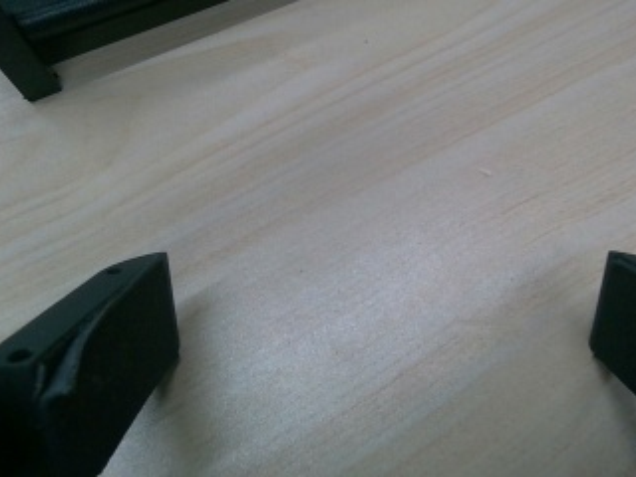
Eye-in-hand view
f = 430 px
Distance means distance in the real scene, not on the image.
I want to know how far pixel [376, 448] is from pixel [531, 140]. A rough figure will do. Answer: Best guess: 13 cm.
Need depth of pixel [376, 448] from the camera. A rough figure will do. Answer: 11 cm or so.
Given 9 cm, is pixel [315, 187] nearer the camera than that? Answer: no
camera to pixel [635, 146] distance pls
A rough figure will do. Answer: Depth: 16 cm.
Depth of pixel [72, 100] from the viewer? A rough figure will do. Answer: It's roughly 19 cm from the lens.
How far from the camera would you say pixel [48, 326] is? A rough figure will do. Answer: That's 7 cm.
